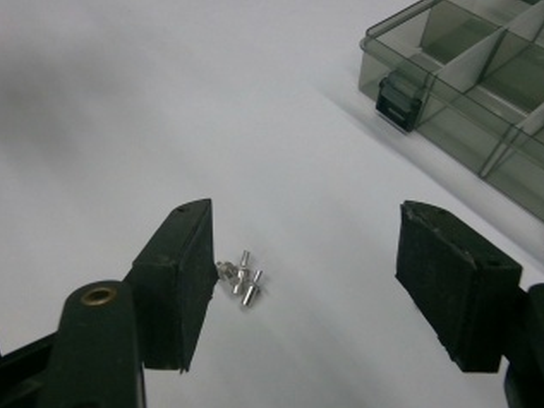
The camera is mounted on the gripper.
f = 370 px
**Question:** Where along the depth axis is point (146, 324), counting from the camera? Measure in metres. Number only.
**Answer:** 0.069

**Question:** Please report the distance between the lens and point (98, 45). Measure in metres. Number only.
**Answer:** 0.284

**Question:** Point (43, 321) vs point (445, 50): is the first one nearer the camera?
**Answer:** yes

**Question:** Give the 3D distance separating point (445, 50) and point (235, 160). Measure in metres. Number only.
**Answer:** 0.160

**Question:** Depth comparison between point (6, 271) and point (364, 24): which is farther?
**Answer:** point (364, 24)

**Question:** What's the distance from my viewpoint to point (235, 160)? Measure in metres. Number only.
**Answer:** 0.218

